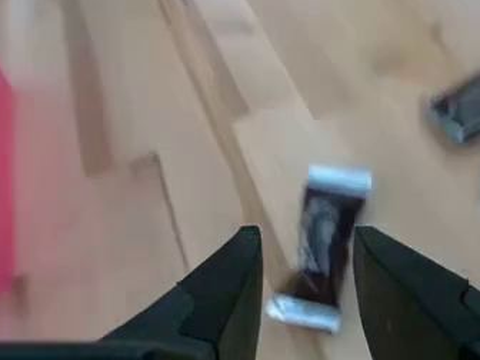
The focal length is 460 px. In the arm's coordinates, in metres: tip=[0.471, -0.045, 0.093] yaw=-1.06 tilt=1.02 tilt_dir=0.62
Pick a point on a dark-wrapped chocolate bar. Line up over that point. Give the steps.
Dark-wrapped chocolate bar: pixel (302, 305)
Where the gripper would land: (336, 357)
Error right in the picture ≈ -0.011 m
Error up in the picture ≈ 0.018 m
Picture right, in the arm's axes = (cos(yaw), sin(yaw)) = (cos(-1.06), sin(-1.06)) = (0.489, -0.872)
Picture up, in the arm's axes = (-sin(yaw), cos(yaw)) = (0.872, 0.489)
Move = error right · picture right + error up · picture up = -0.011 · (0.489, -0.872) + 0.018 · (0.872, 0.489) = (0.010, 0.018) m
New position = tip + move = (0.471, -0.045) + (0.010, 0.018) = (0.481, -0.027) m
Length of the move = √(0.010² + 0.018²) = 0.021 m
Already lined up (within 0.02 m)? 0.021 ≥ 0.02, so no
